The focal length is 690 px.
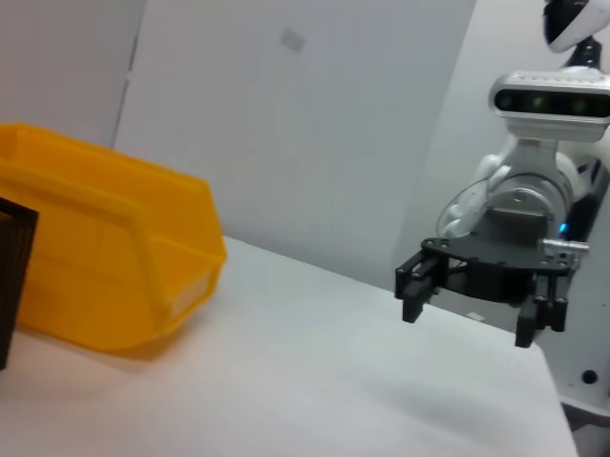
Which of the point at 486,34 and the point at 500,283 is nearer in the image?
the point at 500,283

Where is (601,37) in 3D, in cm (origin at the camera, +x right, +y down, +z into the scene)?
(108.6, -70.0, 253.0)

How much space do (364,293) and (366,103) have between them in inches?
9.51

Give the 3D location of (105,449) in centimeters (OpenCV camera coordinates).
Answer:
(-11.6, 12.9, 40.7)

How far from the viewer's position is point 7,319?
441 millimetres

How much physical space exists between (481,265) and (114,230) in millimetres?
248

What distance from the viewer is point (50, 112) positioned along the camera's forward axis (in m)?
0.758

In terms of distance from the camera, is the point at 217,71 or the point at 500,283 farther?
the point at 217,71

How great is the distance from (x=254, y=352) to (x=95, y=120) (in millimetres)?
425

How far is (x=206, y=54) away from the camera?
88.2 centimetres

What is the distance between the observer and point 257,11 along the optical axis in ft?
2.833

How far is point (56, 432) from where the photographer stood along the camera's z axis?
1.344 ft

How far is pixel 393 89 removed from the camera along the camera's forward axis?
0.862m

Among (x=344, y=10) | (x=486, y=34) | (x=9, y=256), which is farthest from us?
(x=486, y=34)

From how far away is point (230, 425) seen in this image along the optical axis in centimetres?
46.8

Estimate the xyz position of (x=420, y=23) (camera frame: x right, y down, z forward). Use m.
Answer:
(0.141, -0.252, 0.842)

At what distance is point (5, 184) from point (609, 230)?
5.905 ft

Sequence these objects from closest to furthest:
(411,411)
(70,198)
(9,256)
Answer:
(9,256) → (70,198) → (411,411)

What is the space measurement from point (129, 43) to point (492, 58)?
1.940 meters

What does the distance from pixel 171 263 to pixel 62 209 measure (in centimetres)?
13.9

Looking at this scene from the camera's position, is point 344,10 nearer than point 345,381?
No

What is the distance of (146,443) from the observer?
423 mm

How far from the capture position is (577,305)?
1.989 m
